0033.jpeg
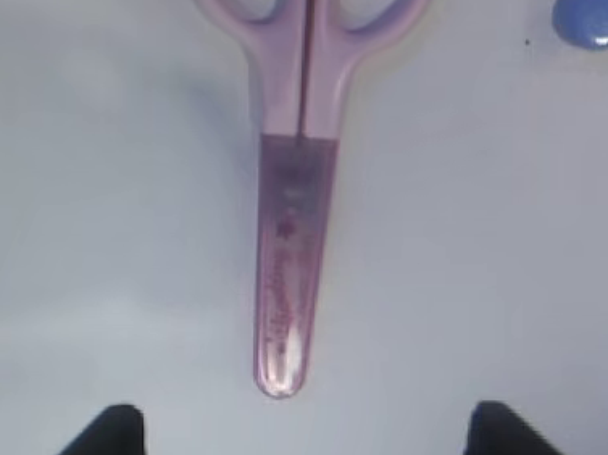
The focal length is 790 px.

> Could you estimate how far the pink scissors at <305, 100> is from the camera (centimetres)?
18.6
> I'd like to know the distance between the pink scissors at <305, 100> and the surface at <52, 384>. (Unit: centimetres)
10.2
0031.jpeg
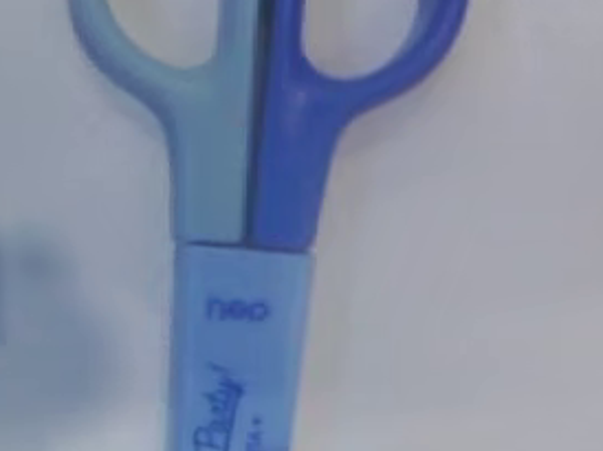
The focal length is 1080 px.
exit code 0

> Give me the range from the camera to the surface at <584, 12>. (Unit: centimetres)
15.6
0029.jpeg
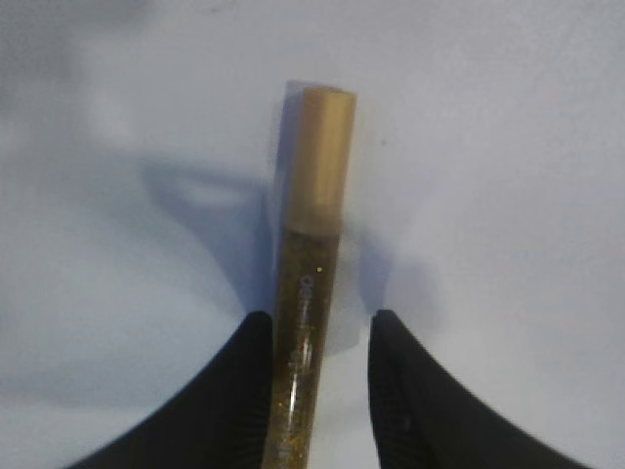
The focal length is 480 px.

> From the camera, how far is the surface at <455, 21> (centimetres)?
10.8
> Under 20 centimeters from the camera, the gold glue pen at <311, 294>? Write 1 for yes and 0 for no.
1
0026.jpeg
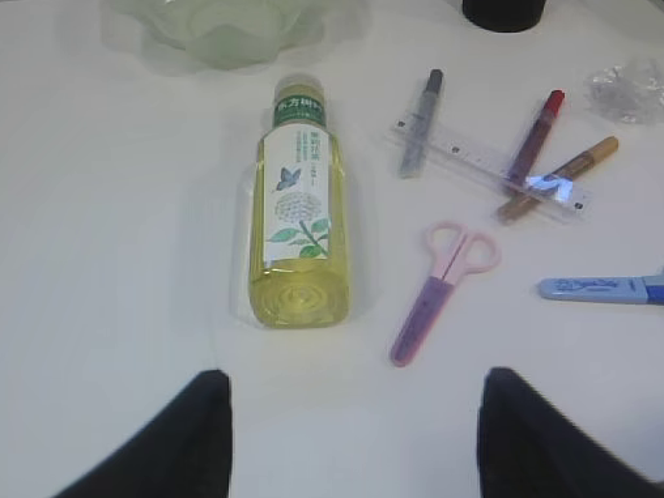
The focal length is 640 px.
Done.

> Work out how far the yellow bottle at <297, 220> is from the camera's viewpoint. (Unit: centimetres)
38.6
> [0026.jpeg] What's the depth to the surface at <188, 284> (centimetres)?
43.5
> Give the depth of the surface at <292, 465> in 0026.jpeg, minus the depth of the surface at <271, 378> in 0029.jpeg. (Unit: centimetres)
24.4
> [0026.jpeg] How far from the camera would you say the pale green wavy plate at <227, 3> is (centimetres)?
63.2
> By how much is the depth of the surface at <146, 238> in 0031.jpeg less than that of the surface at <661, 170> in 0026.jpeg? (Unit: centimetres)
34.3
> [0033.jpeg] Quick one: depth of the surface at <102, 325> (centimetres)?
20.6
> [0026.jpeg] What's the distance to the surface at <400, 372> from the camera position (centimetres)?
39.2
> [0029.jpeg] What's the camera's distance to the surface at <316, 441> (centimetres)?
14.4
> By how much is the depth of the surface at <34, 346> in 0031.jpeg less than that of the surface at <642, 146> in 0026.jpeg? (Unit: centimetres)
35.9
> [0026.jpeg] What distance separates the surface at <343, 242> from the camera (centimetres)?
39.6
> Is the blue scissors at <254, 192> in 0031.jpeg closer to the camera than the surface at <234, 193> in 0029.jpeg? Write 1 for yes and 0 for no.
0
